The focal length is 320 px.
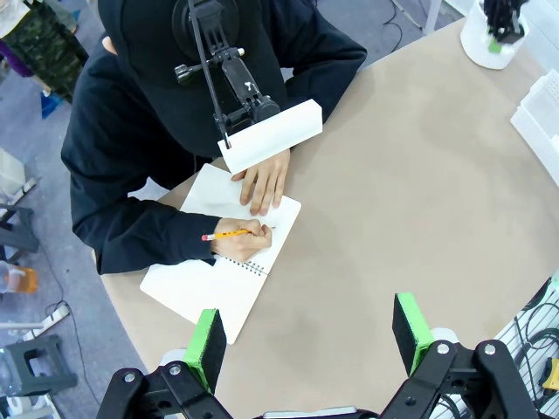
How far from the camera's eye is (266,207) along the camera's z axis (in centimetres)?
56.1

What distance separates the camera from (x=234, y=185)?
0.59 m

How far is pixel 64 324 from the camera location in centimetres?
146.9

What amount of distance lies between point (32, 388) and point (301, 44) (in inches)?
72.21

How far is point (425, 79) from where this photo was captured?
0.59m

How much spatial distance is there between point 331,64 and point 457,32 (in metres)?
0.39

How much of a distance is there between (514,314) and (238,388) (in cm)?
54.2

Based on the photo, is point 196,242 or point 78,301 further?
point 78,301

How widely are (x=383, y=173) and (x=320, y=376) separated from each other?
0.38 m

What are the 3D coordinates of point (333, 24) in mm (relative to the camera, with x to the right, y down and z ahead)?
(345, -1207, 1746)

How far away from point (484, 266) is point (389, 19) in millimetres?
1859

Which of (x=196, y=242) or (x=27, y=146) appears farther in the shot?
(x=27, y=146)

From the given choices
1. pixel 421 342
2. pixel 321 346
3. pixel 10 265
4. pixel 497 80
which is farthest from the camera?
pixel 10 265

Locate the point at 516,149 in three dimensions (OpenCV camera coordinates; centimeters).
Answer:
(51.1, -13.8, 53.5)

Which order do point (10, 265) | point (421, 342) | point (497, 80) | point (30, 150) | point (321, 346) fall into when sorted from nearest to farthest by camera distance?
point (421, 342) < point (321, 346) < point (497, 80) < point (10, 265) < point (30, 150)

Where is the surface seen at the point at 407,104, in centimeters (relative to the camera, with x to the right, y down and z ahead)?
(26.3, -22.4, 58.7)

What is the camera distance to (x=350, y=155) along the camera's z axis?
1.893ft

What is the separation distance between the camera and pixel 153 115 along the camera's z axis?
530 millimetres

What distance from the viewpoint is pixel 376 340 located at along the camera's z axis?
0.50 metres

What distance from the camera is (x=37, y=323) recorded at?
148.9 cm

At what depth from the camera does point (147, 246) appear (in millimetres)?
527

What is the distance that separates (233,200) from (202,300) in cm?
19.4

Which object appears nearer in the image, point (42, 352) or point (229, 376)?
point (229, 376)
